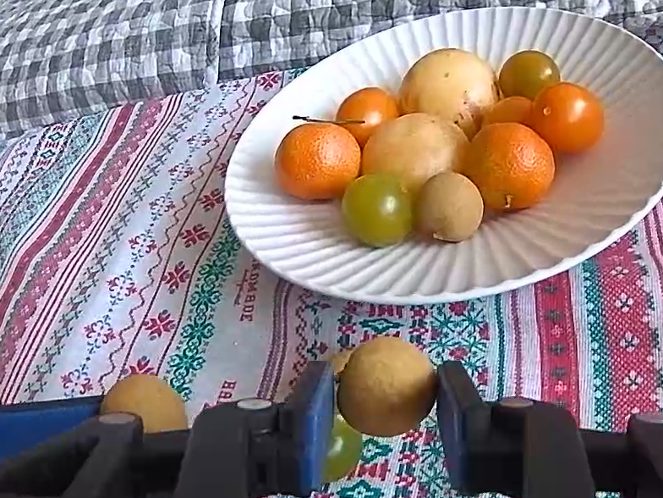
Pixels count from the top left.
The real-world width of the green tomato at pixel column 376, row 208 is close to 0.028 m.
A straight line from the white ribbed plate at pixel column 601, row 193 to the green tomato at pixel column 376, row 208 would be 0.088 m long.
